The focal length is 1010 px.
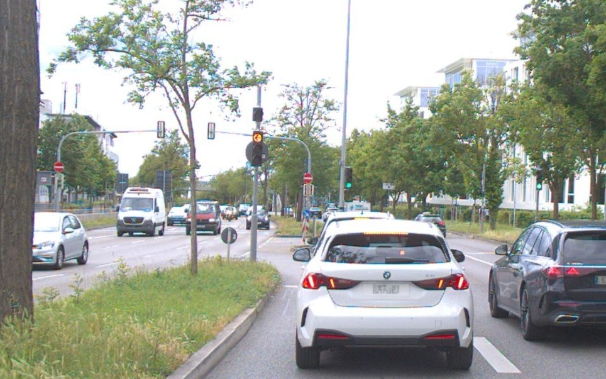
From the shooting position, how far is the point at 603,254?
11.6 m

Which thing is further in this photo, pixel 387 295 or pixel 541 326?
pixel 541 326

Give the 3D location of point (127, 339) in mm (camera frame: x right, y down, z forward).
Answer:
(-1616, 1323, 9545)

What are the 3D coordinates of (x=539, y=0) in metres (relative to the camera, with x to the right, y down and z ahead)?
(8.09, -6.17, 34.45)

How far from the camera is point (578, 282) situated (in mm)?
11106

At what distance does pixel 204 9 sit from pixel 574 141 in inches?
964

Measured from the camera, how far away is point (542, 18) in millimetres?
35059

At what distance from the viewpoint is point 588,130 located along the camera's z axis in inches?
1604

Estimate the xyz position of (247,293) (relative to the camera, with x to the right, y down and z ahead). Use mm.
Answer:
(-880, 1594, 16449)

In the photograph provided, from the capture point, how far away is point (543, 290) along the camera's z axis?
11.9 metres

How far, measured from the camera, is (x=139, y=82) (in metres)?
19.9

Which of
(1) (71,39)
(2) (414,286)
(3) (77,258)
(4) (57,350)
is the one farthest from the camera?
(3) (77,258)

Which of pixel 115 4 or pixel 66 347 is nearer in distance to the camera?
pixel 66 347

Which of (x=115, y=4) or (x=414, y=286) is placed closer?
(x=414, y=286)

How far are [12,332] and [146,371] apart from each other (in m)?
1.50

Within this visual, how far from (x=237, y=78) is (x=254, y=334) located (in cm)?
656

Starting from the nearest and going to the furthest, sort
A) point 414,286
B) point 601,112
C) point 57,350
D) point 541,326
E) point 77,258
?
point 57,350 < point 414,286 < point 541,326 < point 77,258 < point 601,112

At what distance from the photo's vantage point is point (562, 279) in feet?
36.8

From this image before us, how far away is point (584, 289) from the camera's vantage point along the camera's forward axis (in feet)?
36.4

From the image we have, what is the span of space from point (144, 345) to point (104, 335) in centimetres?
90

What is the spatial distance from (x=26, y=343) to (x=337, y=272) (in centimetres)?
290

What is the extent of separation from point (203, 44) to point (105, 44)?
1782mm

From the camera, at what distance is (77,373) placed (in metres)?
8.18
